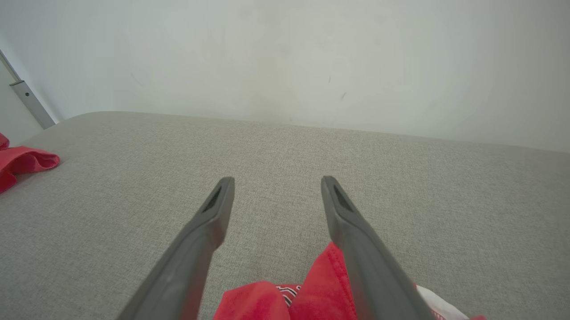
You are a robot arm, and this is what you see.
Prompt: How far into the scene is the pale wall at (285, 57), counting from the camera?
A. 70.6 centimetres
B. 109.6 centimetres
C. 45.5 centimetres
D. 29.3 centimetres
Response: C

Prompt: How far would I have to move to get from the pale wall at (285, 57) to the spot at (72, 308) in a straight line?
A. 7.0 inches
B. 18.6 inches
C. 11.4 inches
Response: B

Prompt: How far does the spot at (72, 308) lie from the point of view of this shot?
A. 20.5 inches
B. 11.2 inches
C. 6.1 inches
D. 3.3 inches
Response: C

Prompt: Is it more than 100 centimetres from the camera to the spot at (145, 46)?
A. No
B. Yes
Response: A

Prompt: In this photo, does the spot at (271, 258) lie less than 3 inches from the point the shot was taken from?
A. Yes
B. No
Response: B

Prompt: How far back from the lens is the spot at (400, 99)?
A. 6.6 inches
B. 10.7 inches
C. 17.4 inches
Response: C

